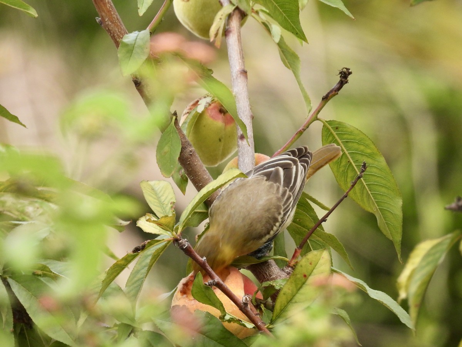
**how far away is the peach with orange skin at (230, 307) from the green peach at (212, 133)
No need to be exact.**
Approx. 17 cm.

**Tell me how wide the green peach at (212, 133) is. No need to be exact.**
Approx. 5 cm.

**How far should the jaws open to grab the green leaf at (372, 181)? No need to be exact.**
Approx. 3 cm.

**Not the length, the width: how wide is the perched bird at (253, 208)? No need to be exact.**
Approx. 5 cm.

**How broad is the brown branch at (240, 87)? No need to be exact.**
Approx. 1 cm.

**What's your best estimate of how long the thin twig at (326, 216) is? No need to be exact.**
Approx. 8 cm.

